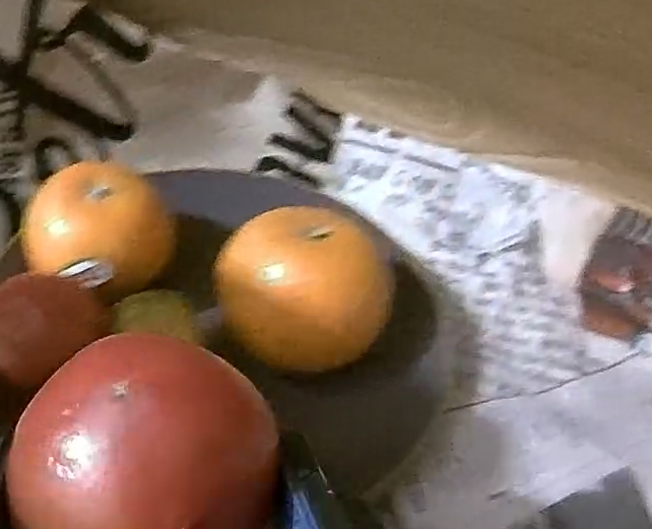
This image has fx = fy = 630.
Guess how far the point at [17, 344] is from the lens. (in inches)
about 7.6 in
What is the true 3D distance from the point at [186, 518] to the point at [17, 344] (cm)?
about 13.5 cm
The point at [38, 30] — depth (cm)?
about 26.6 cm
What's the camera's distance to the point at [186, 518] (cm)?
about 8.6 cm
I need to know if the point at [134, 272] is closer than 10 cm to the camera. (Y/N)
N
